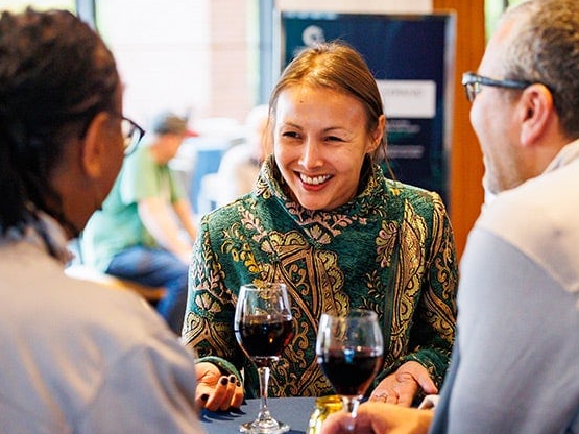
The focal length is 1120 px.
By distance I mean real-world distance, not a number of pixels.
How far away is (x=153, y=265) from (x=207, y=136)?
6.37ft

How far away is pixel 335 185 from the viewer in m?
2.49

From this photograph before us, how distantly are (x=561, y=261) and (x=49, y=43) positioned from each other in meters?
0.71

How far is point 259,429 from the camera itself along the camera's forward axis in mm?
1985

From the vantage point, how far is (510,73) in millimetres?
1707

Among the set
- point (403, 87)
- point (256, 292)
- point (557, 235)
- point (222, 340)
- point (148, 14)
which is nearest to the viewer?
point (557, 235)

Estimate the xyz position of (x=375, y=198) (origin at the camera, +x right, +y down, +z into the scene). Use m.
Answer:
(0.19, -0.04, 2.53)

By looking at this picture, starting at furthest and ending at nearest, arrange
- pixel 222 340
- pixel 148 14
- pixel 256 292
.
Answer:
1. pixel 148 14
2. pixel 222 340
3. pixel 256 292

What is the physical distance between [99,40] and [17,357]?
0.43 meters

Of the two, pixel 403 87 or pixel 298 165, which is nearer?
pixel 298 165

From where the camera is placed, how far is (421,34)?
577 cm

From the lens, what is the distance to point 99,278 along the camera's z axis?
238 inches

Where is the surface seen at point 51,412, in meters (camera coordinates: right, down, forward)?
(-0.25, 0.21, 1.19)

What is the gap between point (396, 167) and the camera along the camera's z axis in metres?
5.73

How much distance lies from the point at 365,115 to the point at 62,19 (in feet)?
4.11

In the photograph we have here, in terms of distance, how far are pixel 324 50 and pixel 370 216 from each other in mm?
405

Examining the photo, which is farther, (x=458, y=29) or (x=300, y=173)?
(x=458, y=29)

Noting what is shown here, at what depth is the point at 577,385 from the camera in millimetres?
1481

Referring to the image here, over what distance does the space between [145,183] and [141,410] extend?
5.06 m

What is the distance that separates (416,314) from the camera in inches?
98.9

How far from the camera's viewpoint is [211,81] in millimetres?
7785

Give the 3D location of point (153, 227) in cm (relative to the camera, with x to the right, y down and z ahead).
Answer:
(-75, 6, 620)
